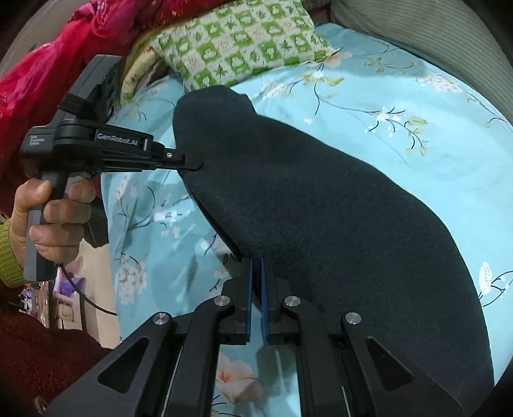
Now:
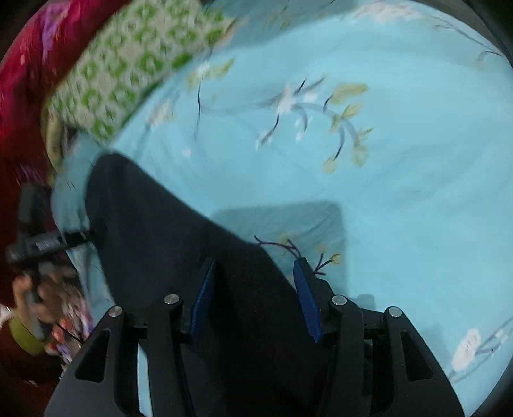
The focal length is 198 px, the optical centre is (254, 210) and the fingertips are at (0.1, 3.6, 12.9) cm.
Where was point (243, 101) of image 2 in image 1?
[354, 107]
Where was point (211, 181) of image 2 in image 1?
[335, 141]
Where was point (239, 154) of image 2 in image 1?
[355, 133]
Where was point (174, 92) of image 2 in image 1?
[290, 80]
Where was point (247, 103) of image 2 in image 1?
[357, 109]
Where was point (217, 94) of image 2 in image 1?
[332, 95]
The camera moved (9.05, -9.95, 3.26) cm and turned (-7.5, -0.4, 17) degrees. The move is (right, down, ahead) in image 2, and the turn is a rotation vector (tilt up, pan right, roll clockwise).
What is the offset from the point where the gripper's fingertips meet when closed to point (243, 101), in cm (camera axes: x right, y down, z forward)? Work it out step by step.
Match in image 1: (354, 107)
Lens distortion: too large to triangulate
Depth by eye ≈ 14.6 cm
Right of the camera ≈ -0.9 cm
Down from the camera ≈ -9.1 cm
Offset = (right, down, depth) - fingertips = (-0.9, -9.1, 14.6) - (0.1, 3.6, 12.9) = (-1.0, -12.7, 1.7) cm
Is that point where the fingertips would close? no
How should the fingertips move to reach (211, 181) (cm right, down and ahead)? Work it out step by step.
Match in image 1: (335, 141)
Lens distortion: too large to triangulate
Depth by eye ≈ 14.4 cm
Right of the camera ≈ -3.3 cm
Down from the camera ≈ -2.2 cm
Offset = (right, down, depth) - fingertips = (-3.3, -2.2, 14.4) - (0.1, 3.6, 12.9) = (-3.4, -5.8, 1.5) cm
Is that point where the fingertips would close? no
